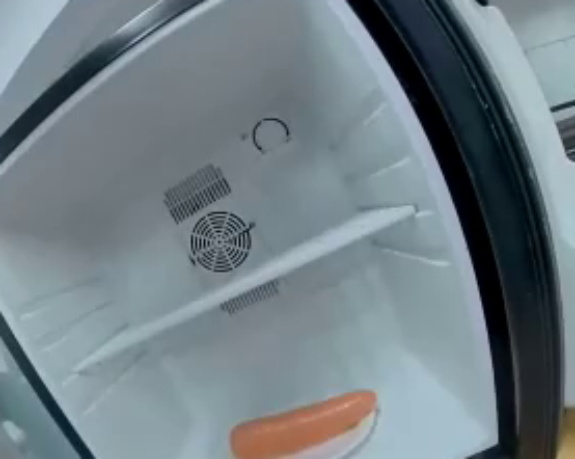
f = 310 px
How far do you reckon the surface at <393, 433> is from the surface at <283, 142>?
Options: 0.054m | 0.193m | 0.102m | 0.366m
0.366m
Distance of the surface at <393, 433> from the lens?
Options: 0.150m | 0.288m | 0.078m | 0.554m
0.288m
Tell me whether the surface at <11, 439> is closer to the camera than the surface at <297, 92>.
Options: Yes | No
No
How far is the surface at <428, 131> from where the picture was taken?
Options: 0.113m | 0.057m | 0.223m | 0.029m
0.223m
Which object lies further away from the lens, the surface at <449, 329> or the surface at <138, 154>?
Options: the surface at <449, 329> | the surface at <138, 154>
the surface at <138, 154>
What's the depth of the surface at <283, 142> in this frame?
Options: 0.104m | 0.211m | 0.871m | 0.429m
0.429m
